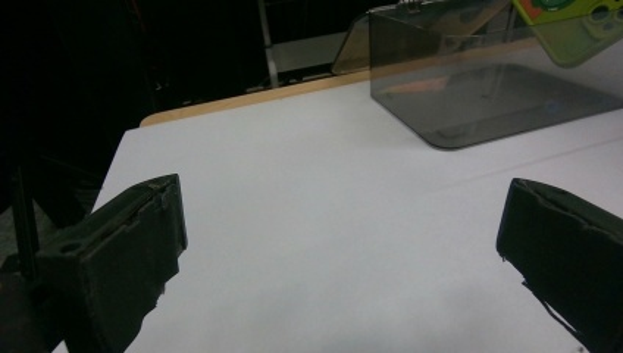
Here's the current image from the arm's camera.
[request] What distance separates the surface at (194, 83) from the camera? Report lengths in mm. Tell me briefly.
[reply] The camera is separated from the surface at (194, 83) by 1813 millimeters.
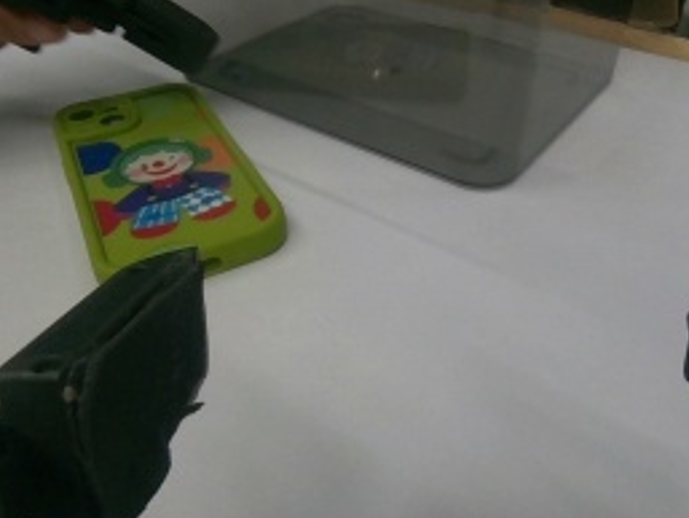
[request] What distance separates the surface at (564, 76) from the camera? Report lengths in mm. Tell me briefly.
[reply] The camera is separated from the surface at (564, 76) by 262 millimeters.
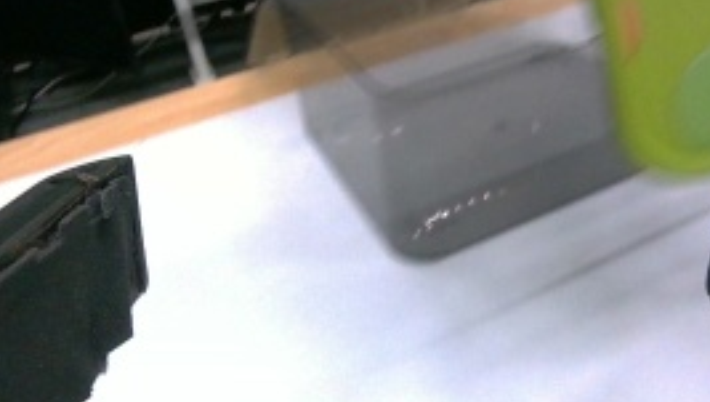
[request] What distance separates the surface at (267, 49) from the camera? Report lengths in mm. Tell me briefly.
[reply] The camera is separated from the surface at (267, 49) by 454 millimeters.
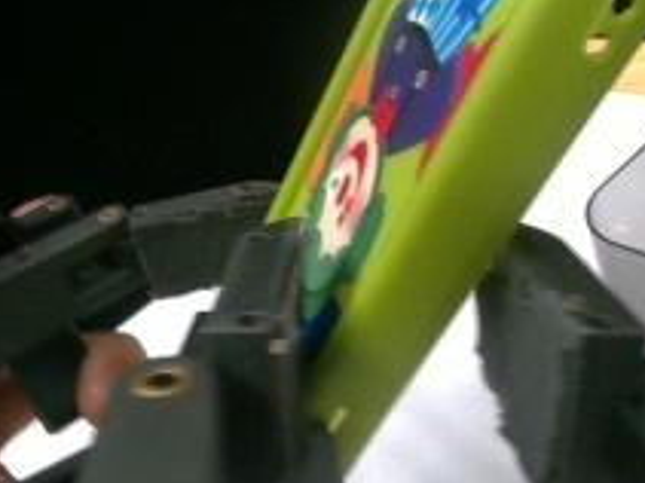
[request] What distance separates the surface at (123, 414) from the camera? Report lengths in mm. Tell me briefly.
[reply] The camera is separated from the surface at (123, 414) by 63 millimeters.
